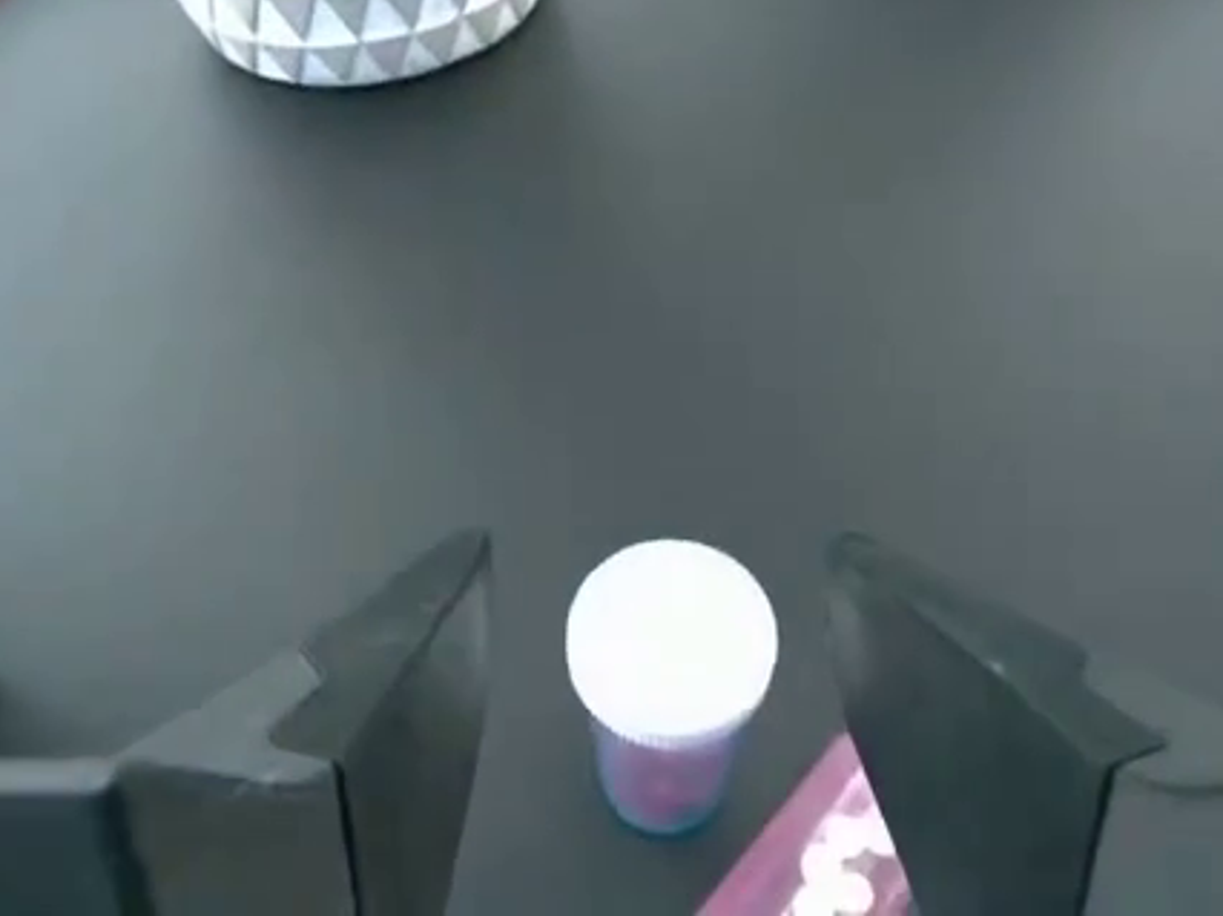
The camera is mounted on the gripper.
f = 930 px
<question>How much jaw opening does the white cap require? In cm, please. Reply in plain English.</question>
<answer>It's about 2.6 centimeters across.</answer>
<question>For this image, determine the depth of the white cap. In cm, please. Reply in plain English.</question>
<answer>11.7 centimeters or so.</answer>
